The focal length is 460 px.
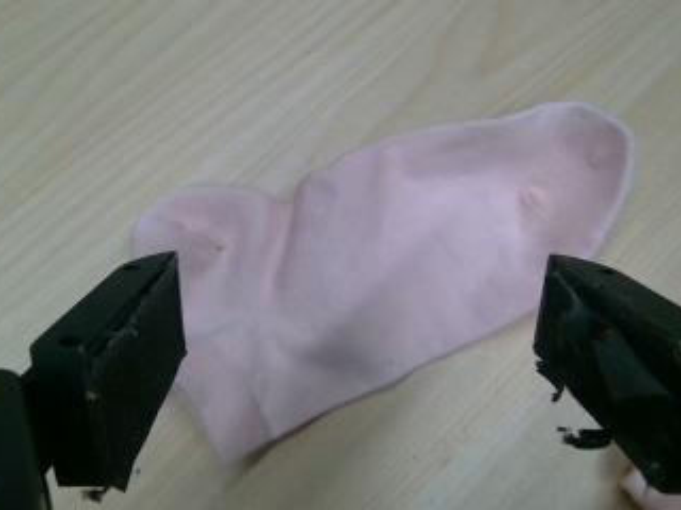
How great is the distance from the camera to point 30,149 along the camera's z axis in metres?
0.179

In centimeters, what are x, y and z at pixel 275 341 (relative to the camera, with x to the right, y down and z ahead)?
(-2.3, 3.1, 16.5)

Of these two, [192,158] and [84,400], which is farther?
[192,158]

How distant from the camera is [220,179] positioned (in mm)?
181

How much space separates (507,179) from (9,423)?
179 millimetres

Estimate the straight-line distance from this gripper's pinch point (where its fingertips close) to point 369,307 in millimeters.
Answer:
58

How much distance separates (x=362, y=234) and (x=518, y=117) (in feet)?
0.261

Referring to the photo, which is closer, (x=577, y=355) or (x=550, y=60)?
(x=577, y=355)

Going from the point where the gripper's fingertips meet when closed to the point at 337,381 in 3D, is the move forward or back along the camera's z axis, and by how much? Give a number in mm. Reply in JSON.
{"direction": "forward", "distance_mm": 48}

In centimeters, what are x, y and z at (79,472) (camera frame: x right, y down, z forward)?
(-3.8, 3.2, 6.6)

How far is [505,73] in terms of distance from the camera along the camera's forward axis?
20.3 centimetres

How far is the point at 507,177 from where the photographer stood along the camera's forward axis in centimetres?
18.9

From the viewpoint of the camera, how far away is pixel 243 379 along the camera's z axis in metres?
0.160

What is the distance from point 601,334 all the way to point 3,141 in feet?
0.704

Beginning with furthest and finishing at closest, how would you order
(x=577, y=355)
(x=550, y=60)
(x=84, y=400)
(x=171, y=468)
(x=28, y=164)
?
(x=550, y=60) → (x=28, y=164) → (x=171, y=468) → (x=577, y=355) → (x=84, y=400)

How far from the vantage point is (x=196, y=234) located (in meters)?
0.174

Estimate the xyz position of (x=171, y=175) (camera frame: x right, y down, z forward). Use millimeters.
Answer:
(-67, -32, 180)

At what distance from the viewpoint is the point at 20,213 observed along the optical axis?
171 millimetres

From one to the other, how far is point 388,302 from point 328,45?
0.381 feet

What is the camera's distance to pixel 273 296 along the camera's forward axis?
0.555 feet

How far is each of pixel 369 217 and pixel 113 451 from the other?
5.04 inches

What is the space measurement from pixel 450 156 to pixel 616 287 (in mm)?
117

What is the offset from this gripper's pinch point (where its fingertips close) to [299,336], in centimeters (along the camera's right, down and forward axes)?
(-1.9, 2.2, 5.2)

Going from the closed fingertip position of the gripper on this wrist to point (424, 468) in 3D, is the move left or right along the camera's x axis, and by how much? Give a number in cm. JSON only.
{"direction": "right", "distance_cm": 2.4}

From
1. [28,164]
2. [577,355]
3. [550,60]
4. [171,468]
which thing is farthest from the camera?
[550,60]

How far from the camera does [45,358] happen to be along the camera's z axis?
0.062 metres
